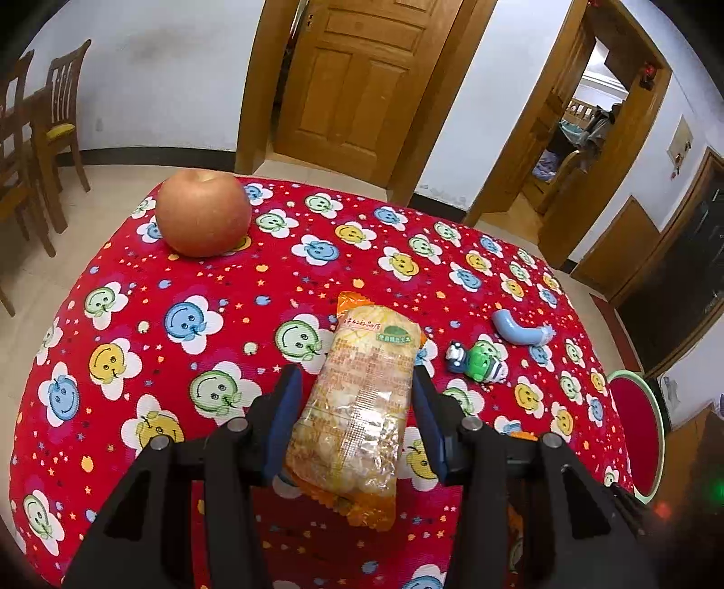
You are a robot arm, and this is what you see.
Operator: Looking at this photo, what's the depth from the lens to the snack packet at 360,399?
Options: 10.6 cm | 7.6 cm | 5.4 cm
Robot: 10.6 cm
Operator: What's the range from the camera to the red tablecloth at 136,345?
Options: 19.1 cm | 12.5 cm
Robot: 12.5 cm
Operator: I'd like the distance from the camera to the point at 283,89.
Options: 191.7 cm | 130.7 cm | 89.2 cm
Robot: 130.7 cm
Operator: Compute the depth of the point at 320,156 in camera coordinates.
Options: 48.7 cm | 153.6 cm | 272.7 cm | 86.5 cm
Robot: 153.6 cm
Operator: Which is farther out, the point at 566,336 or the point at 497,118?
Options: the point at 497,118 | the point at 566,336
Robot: the point at 497,118
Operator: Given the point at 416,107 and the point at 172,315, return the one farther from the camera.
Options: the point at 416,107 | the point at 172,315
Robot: the point at 416,107
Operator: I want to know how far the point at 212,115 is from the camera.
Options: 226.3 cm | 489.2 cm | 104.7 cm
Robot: 104.7 cm
